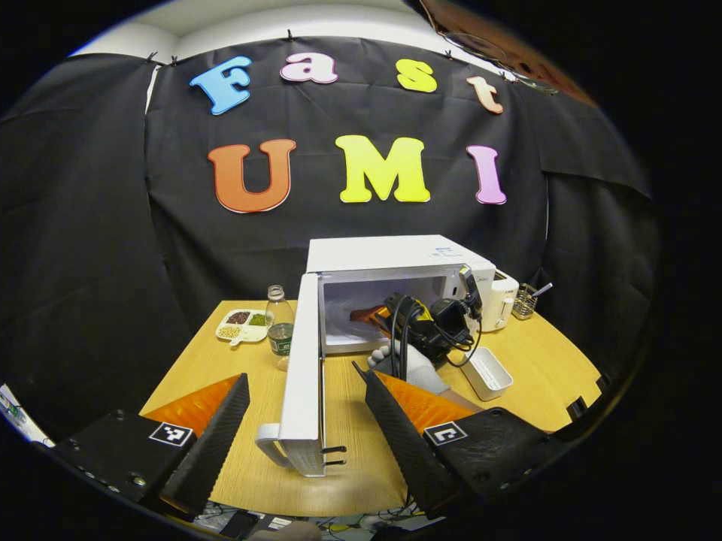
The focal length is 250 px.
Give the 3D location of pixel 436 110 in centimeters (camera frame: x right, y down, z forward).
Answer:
(35.7, -73.4, 75.0)

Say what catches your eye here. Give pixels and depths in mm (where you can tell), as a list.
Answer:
- white ribbed tray [486, 372]: 452 mm
- white microwave oven [398, 259]: 480 mm
- white toaster [502, 300]: 563 mm
- glass bottle [280, 323]

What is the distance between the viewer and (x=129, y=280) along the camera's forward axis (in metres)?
0.50

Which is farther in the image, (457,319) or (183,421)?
(457,319)

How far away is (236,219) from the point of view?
0.70m

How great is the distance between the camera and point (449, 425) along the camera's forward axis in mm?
77

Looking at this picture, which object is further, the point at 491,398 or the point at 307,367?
the point at 491,398

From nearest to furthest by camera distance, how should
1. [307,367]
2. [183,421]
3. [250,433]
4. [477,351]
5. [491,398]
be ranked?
[183,421]
[307,367]
[250,433]
[491,398]
[477,351]

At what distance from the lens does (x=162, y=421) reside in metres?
0.06

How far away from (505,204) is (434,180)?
0.37 metres

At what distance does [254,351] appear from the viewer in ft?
1.63

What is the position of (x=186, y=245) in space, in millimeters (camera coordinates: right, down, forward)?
(-598, -105, 668)

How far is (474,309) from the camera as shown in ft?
1.29

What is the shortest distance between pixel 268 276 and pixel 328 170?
0.47 metres

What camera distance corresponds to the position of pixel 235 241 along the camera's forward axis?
71.8cm

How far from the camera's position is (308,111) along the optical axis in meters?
0.67

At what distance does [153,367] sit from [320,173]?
1.01 m

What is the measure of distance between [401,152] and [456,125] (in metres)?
0.33
